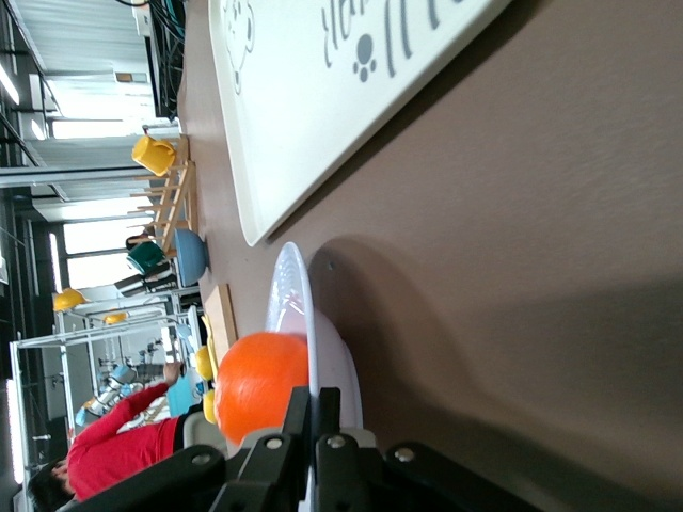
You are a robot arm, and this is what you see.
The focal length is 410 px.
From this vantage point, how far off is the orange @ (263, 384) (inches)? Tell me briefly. The orange @ (263, 384) appears at a camera distance of 8.0 in.
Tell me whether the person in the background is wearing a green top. No, the person's top is red.
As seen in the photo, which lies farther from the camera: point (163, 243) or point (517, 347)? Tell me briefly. Of point (163, 243) and point (517, 347), the one farther from the camera is point (163, 243).
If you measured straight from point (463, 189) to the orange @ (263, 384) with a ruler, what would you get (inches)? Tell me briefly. The real-world distance between point (463, 189) and the orange @ (263, 384) is approximately 5.2 in.
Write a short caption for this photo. Robot gripper beside a bowl holding an orange
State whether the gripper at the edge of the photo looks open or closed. It looks closed.
